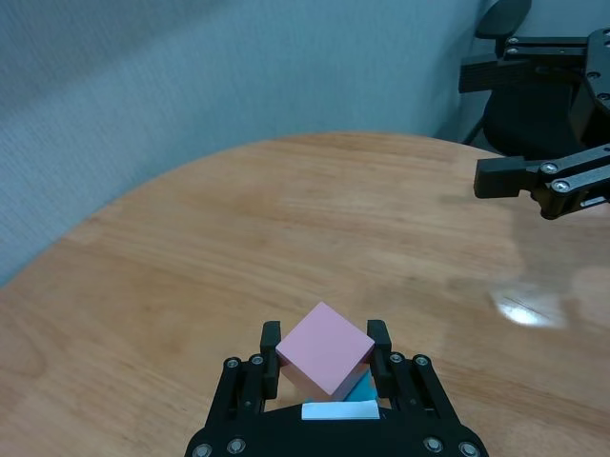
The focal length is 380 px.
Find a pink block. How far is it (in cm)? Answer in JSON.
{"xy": [325, 351], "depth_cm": 14.6}
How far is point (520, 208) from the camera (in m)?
0.310
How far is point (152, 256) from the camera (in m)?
0.343
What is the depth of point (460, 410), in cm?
21.9
